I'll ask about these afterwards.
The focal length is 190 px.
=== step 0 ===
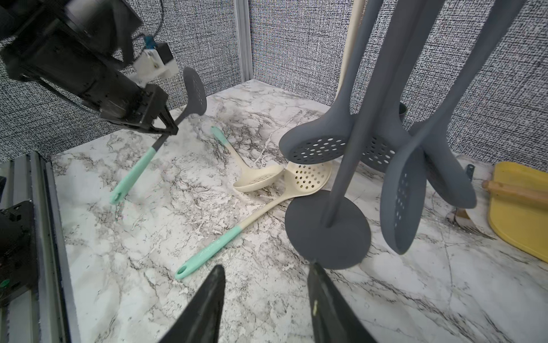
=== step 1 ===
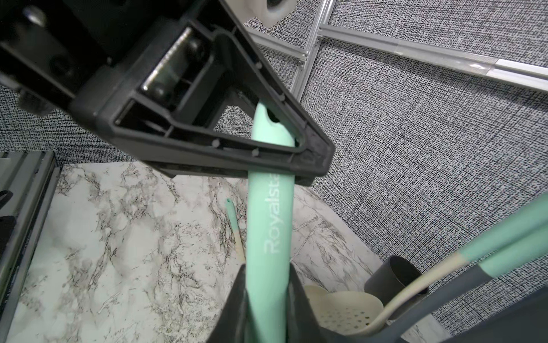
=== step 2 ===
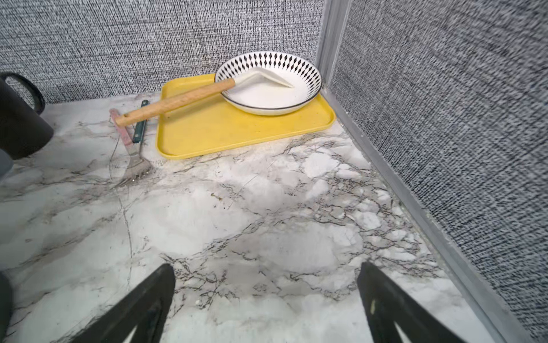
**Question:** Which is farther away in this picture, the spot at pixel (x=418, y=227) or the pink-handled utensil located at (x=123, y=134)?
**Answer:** The pink-handled utensil located at (x=123, y=134)

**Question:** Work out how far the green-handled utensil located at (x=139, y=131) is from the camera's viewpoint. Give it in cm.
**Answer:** 32.6 cm

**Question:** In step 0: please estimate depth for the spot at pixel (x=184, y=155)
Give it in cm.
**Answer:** 49.7 cm

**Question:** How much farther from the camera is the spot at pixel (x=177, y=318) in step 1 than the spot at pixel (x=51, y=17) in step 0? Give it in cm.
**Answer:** 11.9 cm

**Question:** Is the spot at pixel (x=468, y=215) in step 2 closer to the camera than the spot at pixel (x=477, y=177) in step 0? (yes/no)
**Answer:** Yes

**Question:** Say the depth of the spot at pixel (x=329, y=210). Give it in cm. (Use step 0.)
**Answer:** 29.9 cm

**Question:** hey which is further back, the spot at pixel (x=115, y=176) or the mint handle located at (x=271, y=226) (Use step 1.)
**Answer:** The spot at pixel (x=115, y=176)

